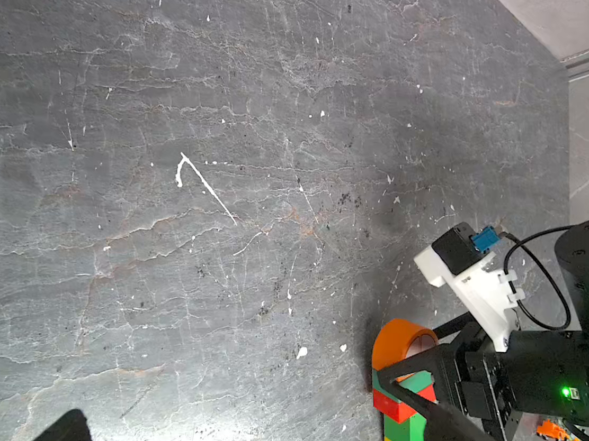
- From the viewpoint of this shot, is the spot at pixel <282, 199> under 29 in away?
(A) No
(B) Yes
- B
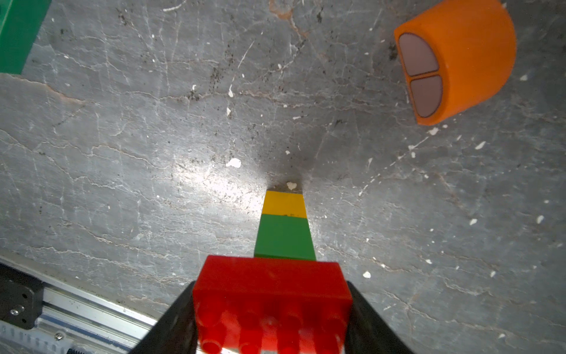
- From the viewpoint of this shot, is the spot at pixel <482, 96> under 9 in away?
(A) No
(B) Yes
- B
